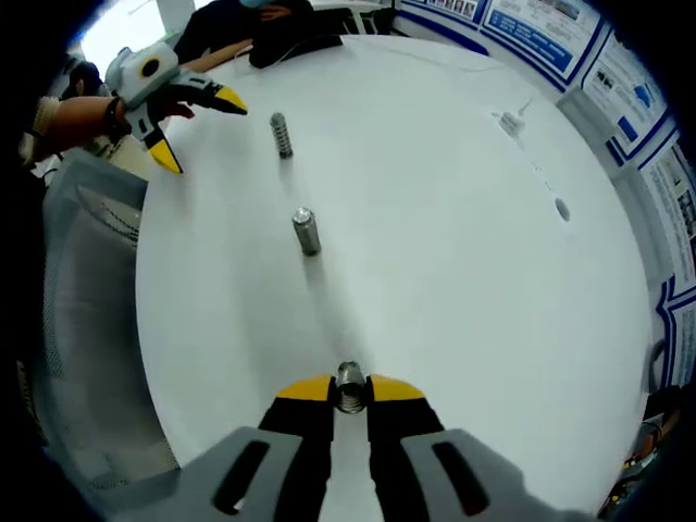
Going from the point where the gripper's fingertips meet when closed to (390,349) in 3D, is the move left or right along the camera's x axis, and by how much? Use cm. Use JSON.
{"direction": "right", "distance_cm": 2.7}

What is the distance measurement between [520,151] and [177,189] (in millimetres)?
505

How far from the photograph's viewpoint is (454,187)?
22.5cm

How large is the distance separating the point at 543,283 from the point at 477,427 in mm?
175

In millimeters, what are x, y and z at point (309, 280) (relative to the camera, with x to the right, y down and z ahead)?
(-35, 9, 186)

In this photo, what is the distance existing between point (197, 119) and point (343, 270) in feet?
1.19

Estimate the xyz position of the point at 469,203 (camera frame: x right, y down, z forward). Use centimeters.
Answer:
(12.8, -7.1, 21.9)

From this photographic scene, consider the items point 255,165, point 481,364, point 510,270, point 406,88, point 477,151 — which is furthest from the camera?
point 406,88

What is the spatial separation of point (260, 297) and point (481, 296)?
0.20m

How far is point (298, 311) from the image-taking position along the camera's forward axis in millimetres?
178

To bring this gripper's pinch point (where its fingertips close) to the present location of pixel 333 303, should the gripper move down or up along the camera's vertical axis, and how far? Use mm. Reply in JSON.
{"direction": "up", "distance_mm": 34}

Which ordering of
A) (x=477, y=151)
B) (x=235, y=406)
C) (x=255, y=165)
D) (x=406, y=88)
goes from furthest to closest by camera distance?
(x=406, y=88), (x=477, y=151), (x=255, y=165), (x=235, y=406)

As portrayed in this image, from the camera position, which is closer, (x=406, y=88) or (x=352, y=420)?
(x=352, y=420)

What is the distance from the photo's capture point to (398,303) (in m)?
0.18

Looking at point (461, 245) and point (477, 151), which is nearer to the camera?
point (461, 245)

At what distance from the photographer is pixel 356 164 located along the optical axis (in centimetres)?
22.5

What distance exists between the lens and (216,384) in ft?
0.51

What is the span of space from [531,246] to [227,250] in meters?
0.33

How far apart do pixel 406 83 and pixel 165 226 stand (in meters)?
0.43

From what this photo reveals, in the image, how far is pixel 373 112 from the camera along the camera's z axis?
0.26 meters

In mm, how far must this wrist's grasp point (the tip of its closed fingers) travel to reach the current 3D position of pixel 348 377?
11

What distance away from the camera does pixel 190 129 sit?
24.7 cm

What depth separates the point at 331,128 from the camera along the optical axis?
0.797 ft

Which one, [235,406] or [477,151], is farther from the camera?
[477,151]

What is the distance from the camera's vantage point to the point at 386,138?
0.24m

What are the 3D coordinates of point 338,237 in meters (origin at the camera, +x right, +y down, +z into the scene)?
(-0.012, -0.027, 0.199)

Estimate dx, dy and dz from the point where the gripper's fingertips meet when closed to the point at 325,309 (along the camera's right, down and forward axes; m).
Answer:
(-0.025, -0.030, 0.054)
